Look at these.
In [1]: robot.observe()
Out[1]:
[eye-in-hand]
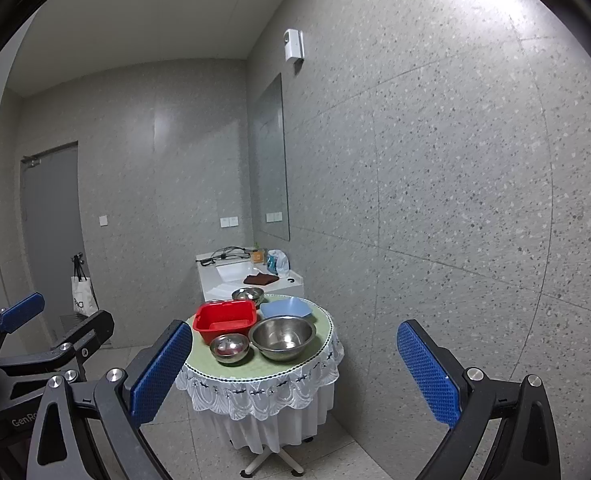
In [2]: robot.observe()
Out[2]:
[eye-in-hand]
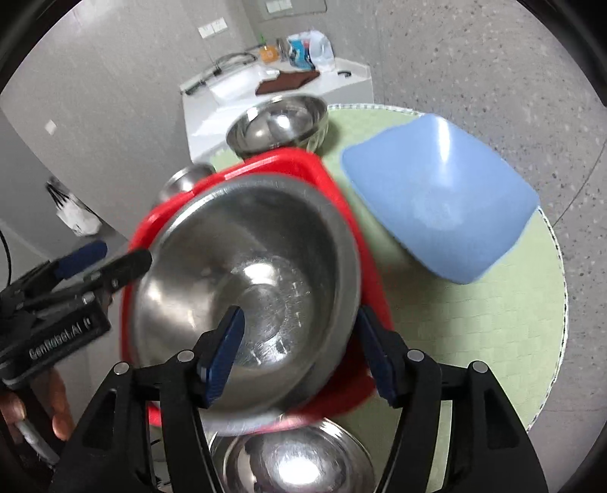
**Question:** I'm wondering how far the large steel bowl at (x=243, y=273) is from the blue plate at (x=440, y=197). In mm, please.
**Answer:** 225 millimetres.

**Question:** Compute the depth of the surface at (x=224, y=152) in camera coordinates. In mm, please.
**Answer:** 386 millimetres.

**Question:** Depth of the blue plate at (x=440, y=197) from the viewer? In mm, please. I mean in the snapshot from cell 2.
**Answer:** 225 millimetres.

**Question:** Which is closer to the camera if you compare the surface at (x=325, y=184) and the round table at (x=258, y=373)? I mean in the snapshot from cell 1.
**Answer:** The round table at (x=258, y=373).

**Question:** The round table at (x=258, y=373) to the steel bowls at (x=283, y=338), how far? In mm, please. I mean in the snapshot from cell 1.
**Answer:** 190 millimetres.

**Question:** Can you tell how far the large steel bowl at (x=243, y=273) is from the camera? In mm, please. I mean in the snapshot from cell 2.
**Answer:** 196 millimetres.

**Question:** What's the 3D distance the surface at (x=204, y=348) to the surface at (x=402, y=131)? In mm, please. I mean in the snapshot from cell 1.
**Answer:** 947 millimetres.

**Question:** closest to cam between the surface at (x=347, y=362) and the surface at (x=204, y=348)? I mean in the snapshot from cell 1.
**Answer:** The surface at (x=204, y=348).

